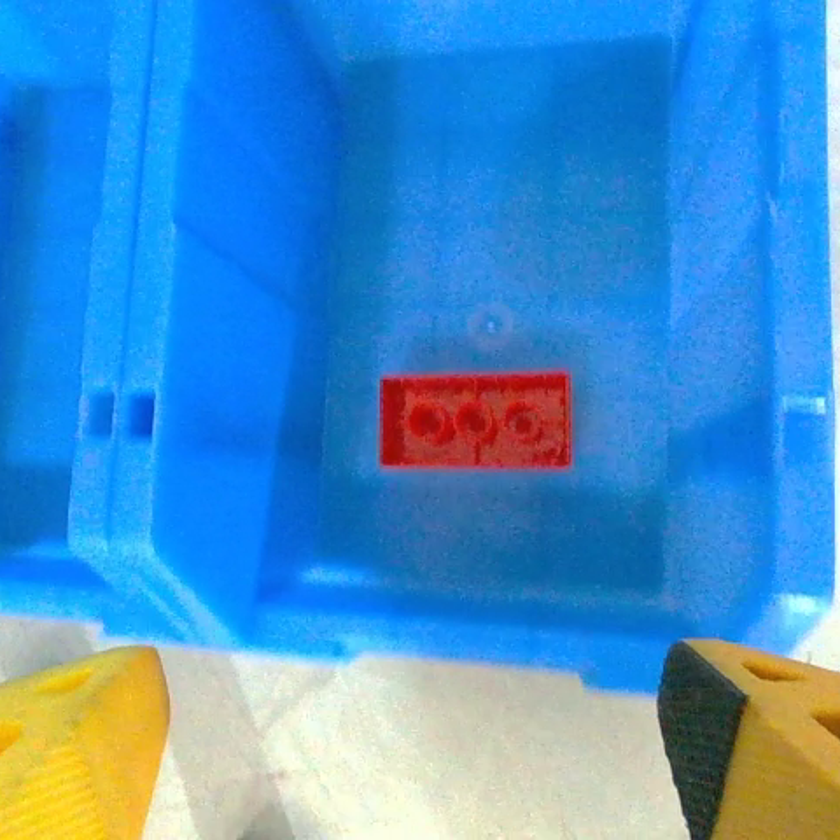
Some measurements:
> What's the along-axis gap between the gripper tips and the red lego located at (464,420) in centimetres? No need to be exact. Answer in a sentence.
The along-axis distance from the fingertips to the red lego located at (464,420) works out to 14 cm.
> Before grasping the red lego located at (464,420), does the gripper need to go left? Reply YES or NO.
NO
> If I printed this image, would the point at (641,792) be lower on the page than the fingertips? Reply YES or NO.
YES.
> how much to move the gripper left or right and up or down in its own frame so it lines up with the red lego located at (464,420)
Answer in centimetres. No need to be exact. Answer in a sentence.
The sideways and vertical offset from the gripper's axis to the red lego located at (464,420) is 2 cm right and 3 cm down.
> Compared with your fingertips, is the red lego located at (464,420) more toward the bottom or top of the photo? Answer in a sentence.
The red lego located at (464,420) is nearer the top of the photo than the fingertips.
